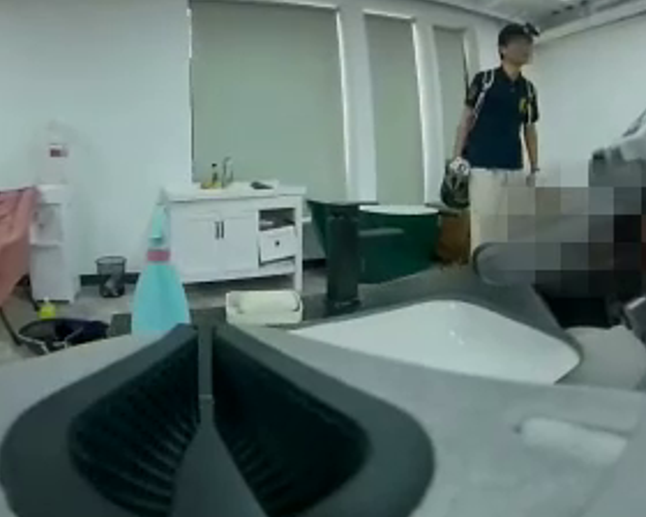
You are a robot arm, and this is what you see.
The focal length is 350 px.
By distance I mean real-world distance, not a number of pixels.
The segment joining point (63, 204) and point (284, 146) has a length of 2.03 m.
Point (176, 63) and point (457, 109) differ in depth, and the closer of them is point (176, 63).
A string stretched from point (335, 72) to point (287, 153) would measure 1.02 m.
The scene depth at point (234, 211) is 2.44 m.
From where the picture was taken, point (335, 72) is about 3.28 m away.
Judging by eye, point (63, 204) is 1.95 m from the camera.
The camera sees point (287, 153) at a depth of 3.21 m.
